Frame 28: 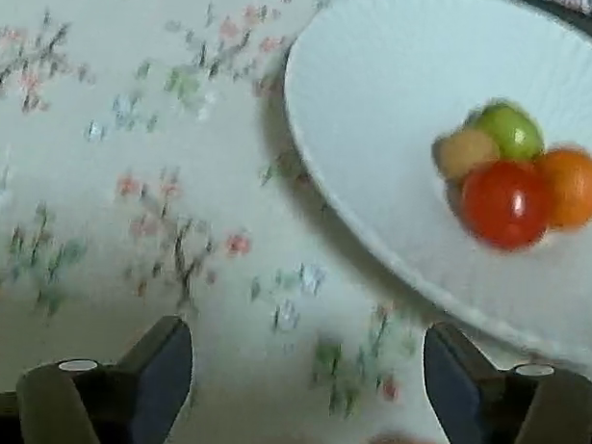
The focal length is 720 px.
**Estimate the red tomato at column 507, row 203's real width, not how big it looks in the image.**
The true width of the red tomato at column 507, row 203 is 1.5 inches.

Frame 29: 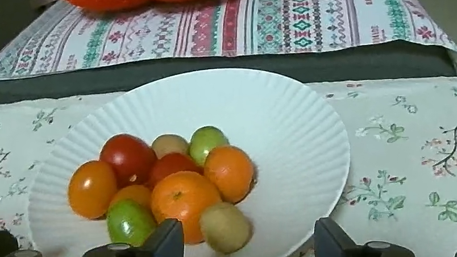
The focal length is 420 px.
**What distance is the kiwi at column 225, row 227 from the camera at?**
The depth of the kiwi at column 225, row 227 is 8.4 inches.

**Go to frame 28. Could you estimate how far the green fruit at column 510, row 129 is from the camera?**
The camera is separated from the green fruit at column 510, row 129 by 12.2 inches.

